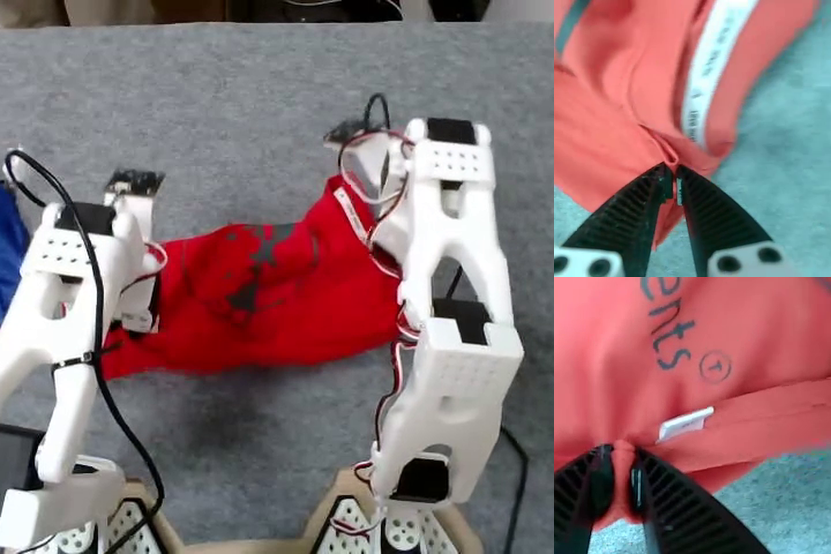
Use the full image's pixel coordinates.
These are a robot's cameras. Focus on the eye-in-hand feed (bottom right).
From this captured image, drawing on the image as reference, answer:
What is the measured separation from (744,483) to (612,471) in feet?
0.302

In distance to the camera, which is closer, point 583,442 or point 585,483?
point 585,483

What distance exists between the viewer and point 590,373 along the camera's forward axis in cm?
14.5

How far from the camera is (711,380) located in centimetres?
15.2

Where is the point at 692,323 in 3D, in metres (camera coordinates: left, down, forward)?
(0.000, -0.031, 0.143)

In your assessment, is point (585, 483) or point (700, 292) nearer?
point (585, 483)

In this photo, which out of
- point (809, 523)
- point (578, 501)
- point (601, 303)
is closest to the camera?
point (578, 501)

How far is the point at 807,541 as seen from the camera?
23.1 cm

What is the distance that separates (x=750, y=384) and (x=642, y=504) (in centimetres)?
6.2

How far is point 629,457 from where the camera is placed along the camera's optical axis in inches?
5.33

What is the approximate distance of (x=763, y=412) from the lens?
153 mm

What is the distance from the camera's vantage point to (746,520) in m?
0.219

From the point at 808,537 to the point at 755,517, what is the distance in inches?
1.25

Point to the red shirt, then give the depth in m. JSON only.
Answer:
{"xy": [629, 310], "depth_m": 0.137}

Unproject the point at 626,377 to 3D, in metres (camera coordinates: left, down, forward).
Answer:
(0.023, -0.013, 0.147)

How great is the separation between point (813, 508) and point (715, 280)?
12.9 centimetres

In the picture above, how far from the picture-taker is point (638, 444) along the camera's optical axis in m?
0.152

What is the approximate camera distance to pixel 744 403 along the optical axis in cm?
15.3
